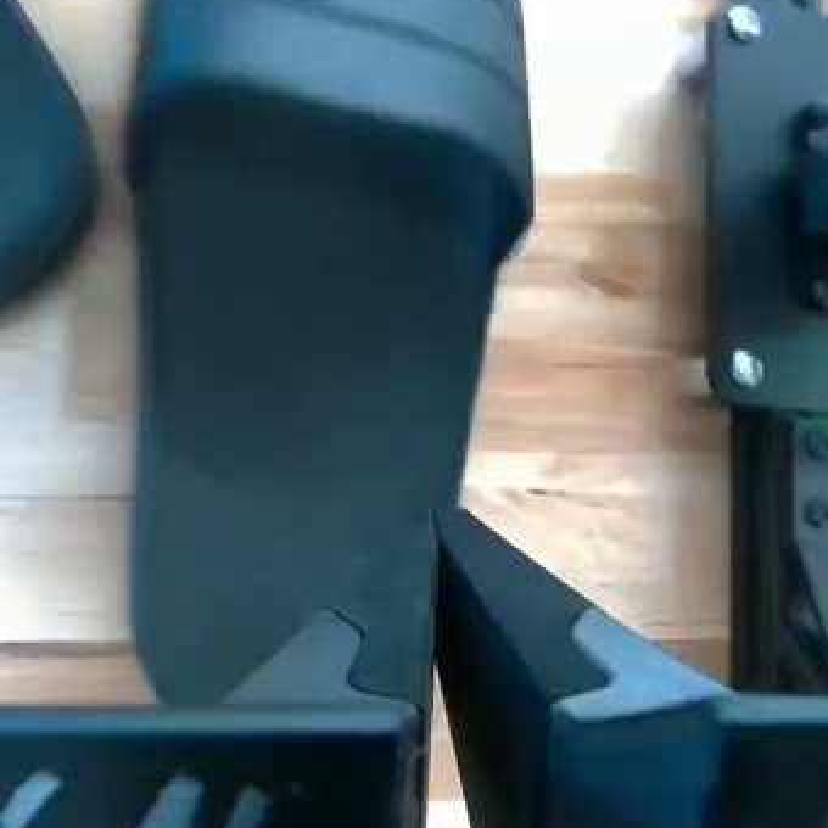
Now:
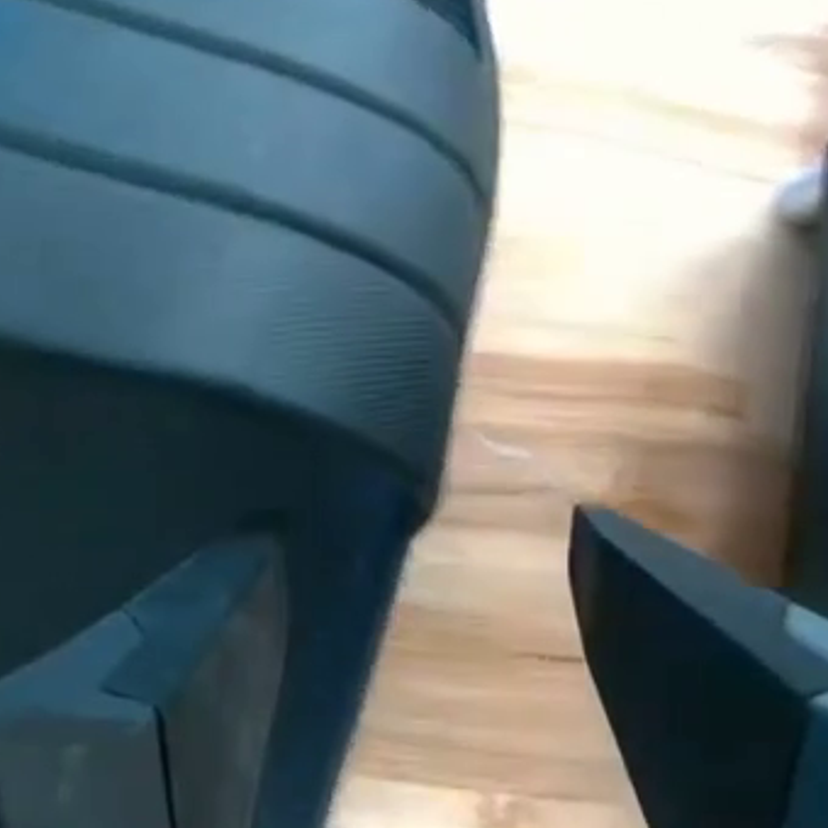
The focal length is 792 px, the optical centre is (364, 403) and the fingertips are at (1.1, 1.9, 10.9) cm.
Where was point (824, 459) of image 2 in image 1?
[724, 213]
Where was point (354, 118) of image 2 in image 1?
out of view
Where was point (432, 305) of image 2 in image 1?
[509, 91]
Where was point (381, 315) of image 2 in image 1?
[487, 92]
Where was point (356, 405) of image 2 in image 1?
[487, 138]
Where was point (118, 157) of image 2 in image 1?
[336, 2]
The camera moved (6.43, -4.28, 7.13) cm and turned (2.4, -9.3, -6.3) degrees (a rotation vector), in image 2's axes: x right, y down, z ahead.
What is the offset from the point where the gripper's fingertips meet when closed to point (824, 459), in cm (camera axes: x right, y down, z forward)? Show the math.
Same point in image 1: (724, 213)
Lens distortion: small
Corrected for the turn = (724, 213) rotated by (-2.4, 9.3, 6.3) degrees = (908, 283)
Shift in y = 283 - 459 = -176 px
Pixels from centre = 283 - 403 = -120 px
Depth = (focal length · move down - pixels from centre · move ahead) / shift = (792 · (-4.28) - (-120) · 7.13) / (-176) = (-3389.76 - (-855.6)) / (-176) = -2534.16 / (-176) = 14.4 cm
Right of the camera = (x - centre x) · depth / focal length = (824 - 364) · 14.4 / 792 = 8.4 cm
Down from the camera = (y - centre y) · depth / focal length = (459 - 403) · 14.4 / 792 = 1.0 cm
From the fingertips = (right, down, depth) - fingertips = (8.4, 1.0, 14.4) - (1.1, 1.9, 10.9) = (7.3, -0.9, 3.5) cm
Would closing now pinch that exact spot? no
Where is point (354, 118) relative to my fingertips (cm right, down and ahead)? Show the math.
Same point in image 1: out of view, so can't triangulate
Estimated depth ≈ 10.1 cm
Right of the camera = (x - centre x) · depth / focal length = (354 - 364) · 10.1 / 792 = -0.1 cm
Down from the camera = (y - centre y) · depth / focal length = (118 - 403) · 10.1 / 792 = -3.6 cm
From the fingertips = (right, down, depth) - fingertips = (-0.1, -3.6, 10.1) - (1.1, 1.9, 10.9) = (-1.2, -5.5, -0.8) cm
Would closing now pinch that exact spot? no
